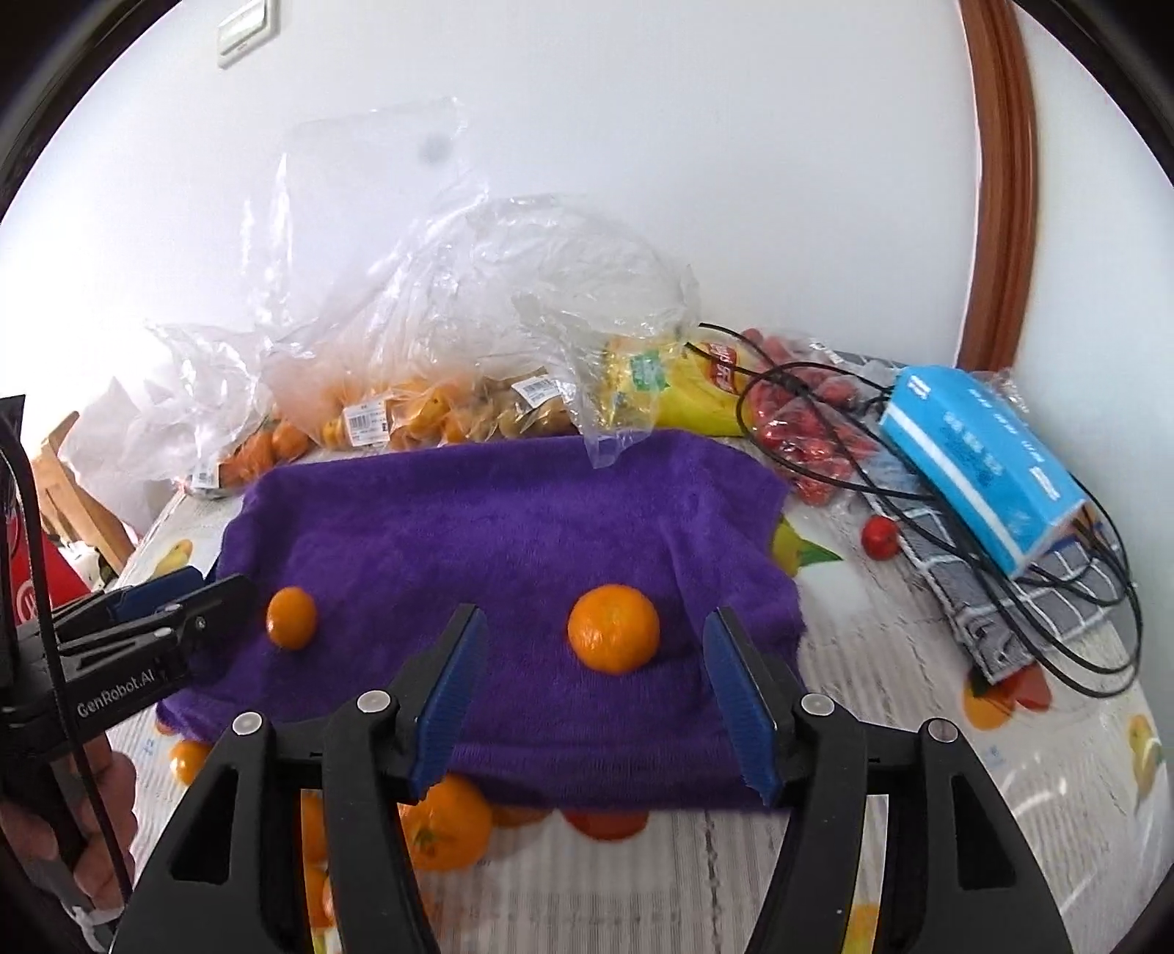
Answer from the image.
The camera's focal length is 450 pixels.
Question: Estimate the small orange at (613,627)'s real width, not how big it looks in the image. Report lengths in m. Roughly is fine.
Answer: Roughly 0.04 m.

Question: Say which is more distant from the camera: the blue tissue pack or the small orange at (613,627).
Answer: The blue tissue pack.

